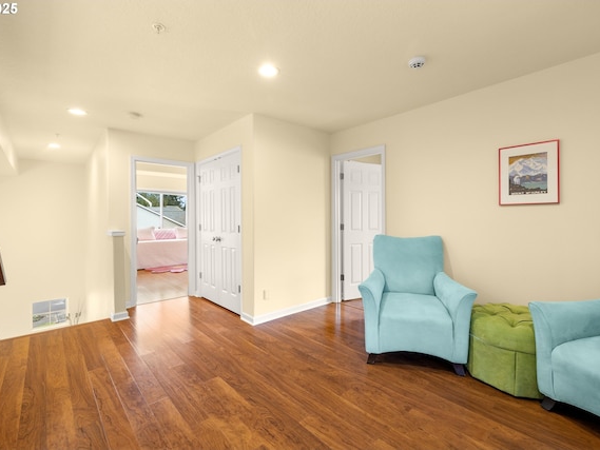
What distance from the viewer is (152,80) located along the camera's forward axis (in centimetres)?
266

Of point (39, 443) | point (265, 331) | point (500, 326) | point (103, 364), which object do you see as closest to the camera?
point (39, 443)

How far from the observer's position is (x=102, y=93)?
2.92m

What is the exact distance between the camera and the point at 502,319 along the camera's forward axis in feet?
7.07

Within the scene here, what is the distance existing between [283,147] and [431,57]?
75.7 inches

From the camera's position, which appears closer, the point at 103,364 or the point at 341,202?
the point at 103,364

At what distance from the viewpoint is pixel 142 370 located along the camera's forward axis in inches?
96.4

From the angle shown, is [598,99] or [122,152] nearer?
[598,99]

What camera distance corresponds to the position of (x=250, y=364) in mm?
2540

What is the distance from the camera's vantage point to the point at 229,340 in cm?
302

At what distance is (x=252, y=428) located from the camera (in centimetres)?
175

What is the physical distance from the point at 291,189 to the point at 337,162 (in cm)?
85

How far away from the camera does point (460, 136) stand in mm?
2979

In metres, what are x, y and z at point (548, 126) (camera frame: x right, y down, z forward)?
(2.03, -0.80, 2.44)

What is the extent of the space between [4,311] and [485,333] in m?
8.00

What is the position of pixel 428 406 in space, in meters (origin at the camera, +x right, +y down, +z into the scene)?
(0.82, 1.16, 1.93)

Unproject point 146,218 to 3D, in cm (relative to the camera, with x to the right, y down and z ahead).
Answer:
(-442, -18, 889)

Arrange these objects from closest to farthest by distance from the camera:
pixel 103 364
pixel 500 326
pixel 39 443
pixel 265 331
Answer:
pixel 39 443
pixel 500 326
pixel 103 364
pixel 265 331

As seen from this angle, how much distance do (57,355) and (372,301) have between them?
277 cm

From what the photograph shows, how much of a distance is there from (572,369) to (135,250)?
449 cm

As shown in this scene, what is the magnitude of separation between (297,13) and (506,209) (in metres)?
2.33

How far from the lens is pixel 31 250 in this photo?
620 cm
